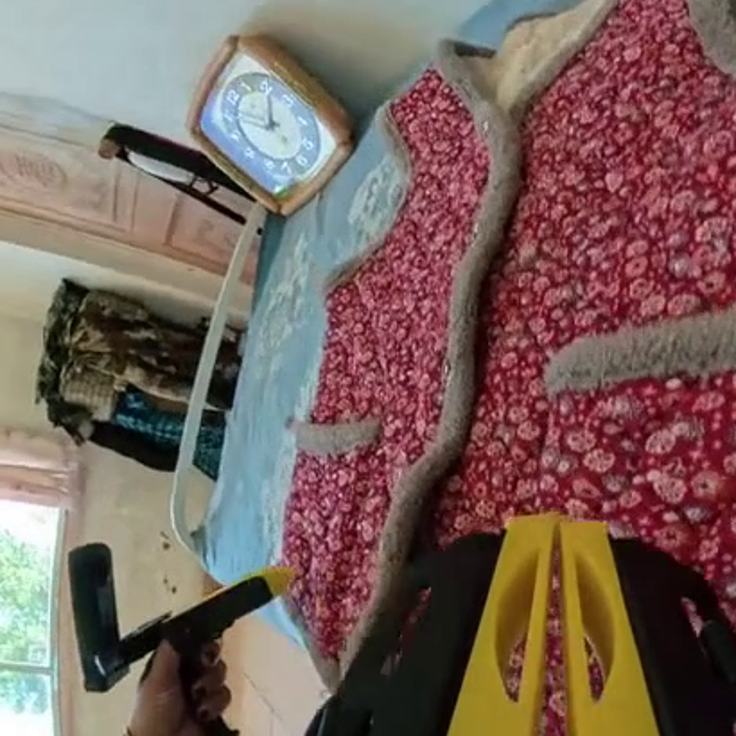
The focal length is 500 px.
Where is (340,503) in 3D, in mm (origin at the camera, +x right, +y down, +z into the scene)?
(-23, 99, 379)

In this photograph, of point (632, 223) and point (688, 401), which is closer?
point (688, 401)

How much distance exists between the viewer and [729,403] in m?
0.14

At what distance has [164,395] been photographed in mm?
1900

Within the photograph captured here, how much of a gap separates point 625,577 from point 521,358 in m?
0.19

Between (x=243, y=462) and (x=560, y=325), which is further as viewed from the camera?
(x=243, y=462)

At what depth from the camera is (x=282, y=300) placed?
91.5cm

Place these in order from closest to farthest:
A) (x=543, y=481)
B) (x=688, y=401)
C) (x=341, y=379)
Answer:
(x=688, y=401)
(x=543, y=481)
(x=341, y=379)

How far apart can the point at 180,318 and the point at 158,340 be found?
0.19m

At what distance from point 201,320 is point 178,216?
54.3cm

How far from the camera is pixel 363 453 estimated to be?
37.8 centimetres

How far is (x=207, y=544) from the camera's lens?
89.3 centimetres

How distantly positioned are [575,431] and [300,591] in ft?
0.97

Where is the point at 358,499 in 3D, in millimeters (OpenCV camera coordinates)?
(-9, 93, 365)

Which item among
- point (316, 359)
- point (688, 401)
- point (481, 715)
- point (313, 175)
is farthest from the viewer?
point (313, 175)

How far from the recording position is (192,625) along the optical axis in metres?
0.35

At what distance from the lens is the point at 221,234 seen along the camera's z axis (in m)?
1.66

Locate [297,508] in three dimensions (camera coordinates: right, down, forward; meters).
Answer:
(-0.067, 0.121, 0.453)

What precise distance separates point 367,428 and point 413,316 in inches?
3.68

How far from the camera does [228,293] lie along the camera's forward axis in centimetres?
105.6

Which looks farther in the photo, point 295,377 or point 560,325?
point 295,377

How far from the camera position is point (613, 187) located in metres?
0.26

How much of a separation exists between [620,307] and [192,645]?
1.194ft
